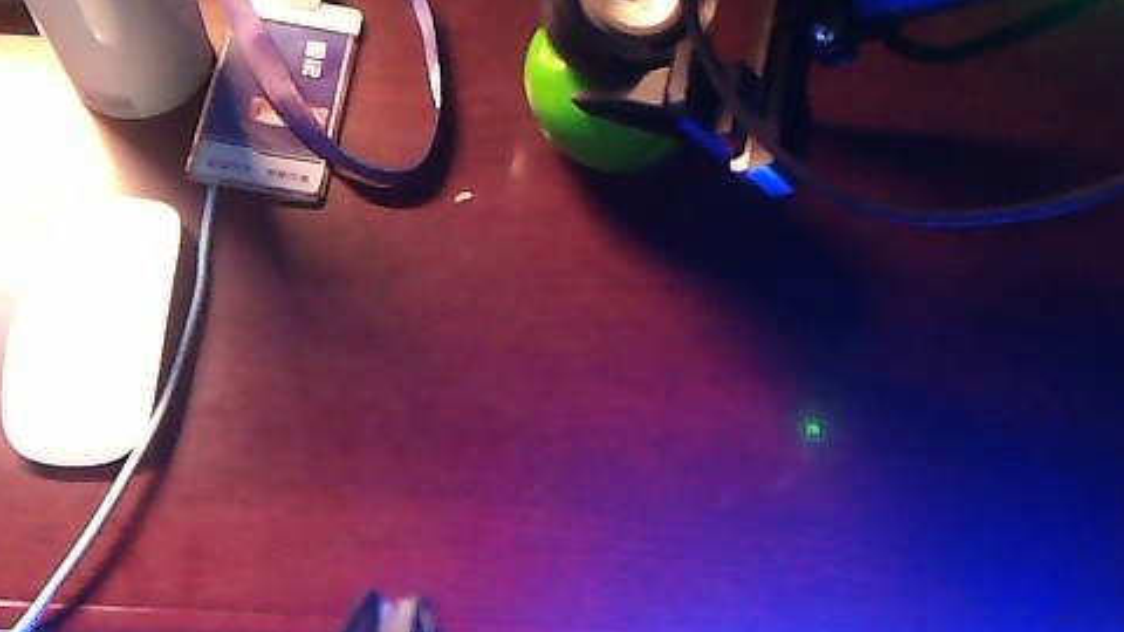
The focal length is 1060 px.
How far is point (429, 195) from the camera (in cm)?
47.3
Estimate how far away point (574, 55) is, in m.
0.40
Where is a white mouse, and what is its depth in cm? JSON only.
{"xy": [85, 347], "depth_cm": 42.0}
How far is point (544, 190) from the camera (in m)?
0.48
